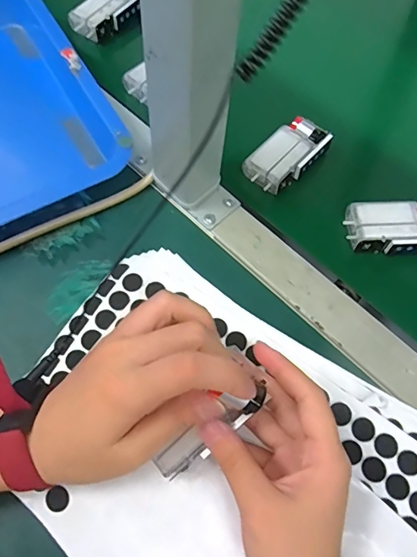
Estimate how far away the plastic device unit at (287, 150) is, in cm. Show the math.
Opposite edges: (256, 184), (318, 126)
Real size ≈ 7.6 cm
Size in pixels = √((318 − 256)² + (184 − 126)²) = 85 px
Focal length ≈ 450 px
Distance from the camera = focal length × real size ÷ size in pixels = 450 × 7.6 ÷ 85 = 40.2 cm
